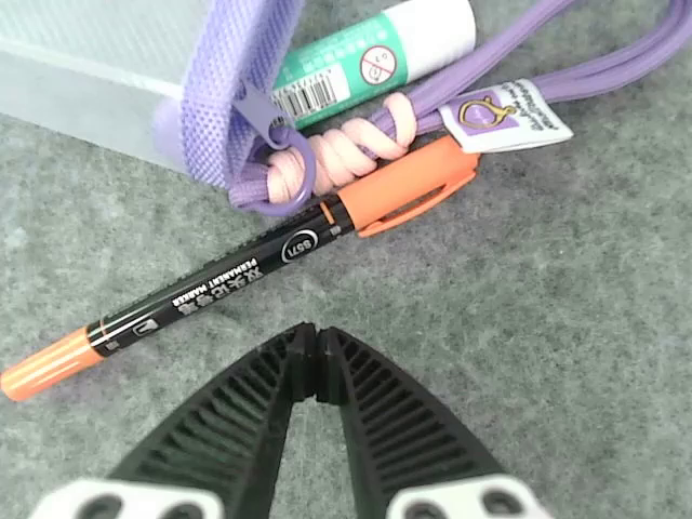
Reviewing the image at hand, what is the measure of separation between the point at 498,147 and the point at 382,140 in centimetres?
3.0

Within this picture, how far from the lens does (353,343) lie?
118mm

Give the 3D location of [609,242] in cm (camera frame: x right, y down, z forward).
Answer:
(7.2, -0.5, 14.0)

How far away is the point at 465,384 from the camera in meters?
0.135

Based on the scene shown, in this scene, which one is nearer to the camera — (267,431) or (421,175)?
(267,431)

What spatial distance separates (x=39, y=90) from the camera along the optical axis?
106 mm

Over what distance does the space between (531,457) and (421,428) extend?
59mm

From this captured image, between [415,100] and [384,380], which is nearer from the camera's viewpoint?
[384,380]

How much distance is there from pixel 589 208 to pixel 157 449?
0.413 ft

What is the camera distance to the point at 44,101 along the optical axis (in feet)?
0.358

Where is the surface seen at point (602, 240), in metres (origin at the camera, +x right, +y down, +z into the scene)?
(0.070, -0.006, 0.140)

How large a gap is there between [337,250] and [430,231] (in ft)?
0.089

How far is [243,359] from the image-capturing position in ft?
0.367

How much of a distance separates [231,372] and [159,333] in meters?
0.039

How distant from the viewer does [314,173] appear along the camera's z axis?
0.121m

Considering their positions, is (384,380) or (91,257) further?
(91,257)

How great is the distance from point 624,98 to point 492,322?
78 millimetres

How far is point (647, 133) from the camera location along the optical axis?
144mm

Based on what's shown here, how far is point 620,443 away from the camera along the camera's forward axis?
134 mm

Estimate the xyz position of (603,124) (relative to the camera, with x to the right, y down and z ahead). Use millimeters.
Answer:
(73, -40, 144)

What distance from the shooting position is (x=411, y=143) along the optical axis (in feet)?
0.460
